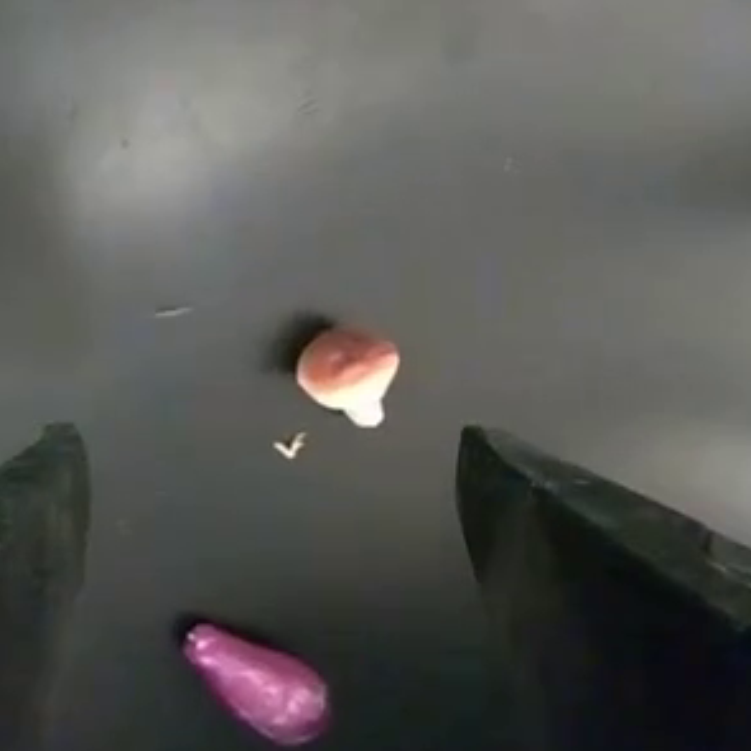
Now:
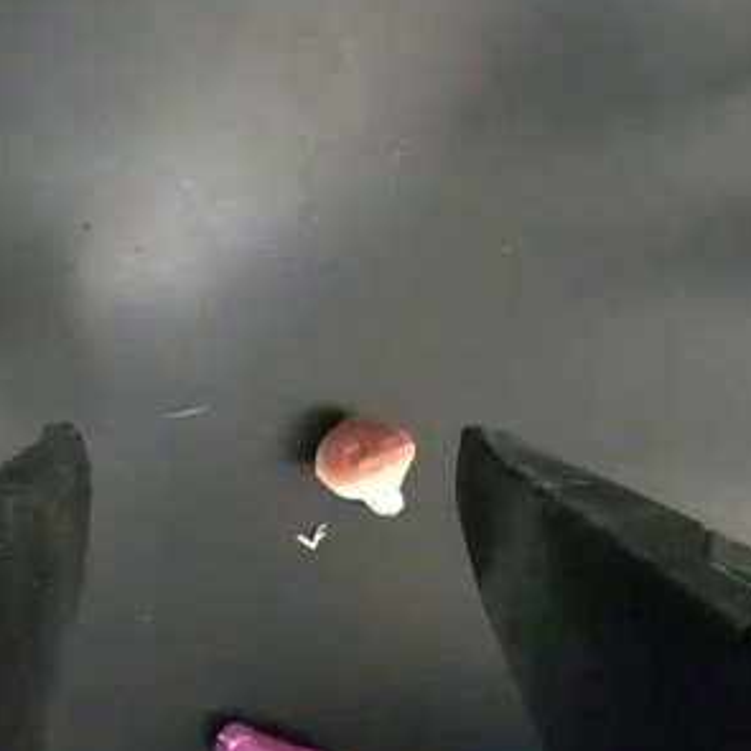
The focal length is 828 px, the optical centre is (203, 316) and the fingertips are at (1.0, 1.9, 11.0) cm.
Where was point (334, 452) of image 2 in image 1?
[317, 361]
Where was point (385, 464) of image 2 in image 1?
[368, 374]
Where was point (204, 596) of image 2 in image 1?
[180, 501]
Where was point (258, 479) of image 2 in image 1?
[239, 387]
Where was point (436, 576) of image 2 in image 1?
[410, 489]
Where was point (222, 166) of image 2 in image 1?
[219, 63]
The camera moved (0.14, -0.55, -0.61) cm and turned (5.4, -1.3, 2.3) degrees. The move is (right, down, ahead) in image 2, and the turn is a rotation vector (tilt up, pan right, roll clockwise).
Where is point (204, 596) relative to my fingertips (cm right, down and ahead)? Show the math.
Same point in image 1: (180, 501)
Lens distortion: small
Corrected for the turn = (180, 501) rotated by (-5.4, 1.3, -2.3) degrees = (208, 585)
Parallax in y = 585 - 596 = -11 px
Pixels from centre = 585 - 316 = 269 px
Depth = (focal length · move down - pixels from centre · move ahead) / parallax = (828 · (-0.55) - 269 · (-0.61)) / (-11) = (-455.4 - (-164.09)) / (-11) = -291.31 / (-11) = 26.5 cm
Right of the camera = (x - centre x) · depth / focal length = (204 - 203) · 26.5 / 828 = 0.0 cm
Down from the camera = (y - centre y) · depth / focal length = (596 - 316) · 26.5 / 828 = 9.0 cm
Offset = (right, down, depth) - fingertips = (0.0, 9.0, 26.5) - (1.0, 1.9, 11.0) = (-1.0, 7.1, 15.5) cm
Between the fingers? no
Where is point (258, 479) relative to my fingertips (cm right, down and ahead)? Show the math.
Same point in image 1: (239, 387)
Lens distortion: small
Corrected for the turn = (239, 387) rotated by (-5.4, 1.3, -2.3) degrees = (263, 465)
Parallax in y = 465 - 479 = -14 px
Pixels from centre = 465 - 316 = 149 px
Depth = (focal length · move down - pixels from centre · move ahead) / parallax = (828 · (-0.55) - 149 · (-0.61)) / (-14) = (-455.4 - (-90.89)) / (-14) = -364.51 / (-14) = 26.0 cm
Right of the camera = (x - centre x) · depth / focal length = (258 - 203) · 26.0 / 828 = 1.7 cm
Down from the camera = (y - centre y) · depth / focal length = (479 - 316) · 26.0 / 828 = 5.1 cm
Offset = (right, down, depth) - fingertips = (1.7, 5.1, 26.0) - (1.0, 1.9, 11.0) = (0.7, 3.2, 15.0) cm
Between the fingers? no
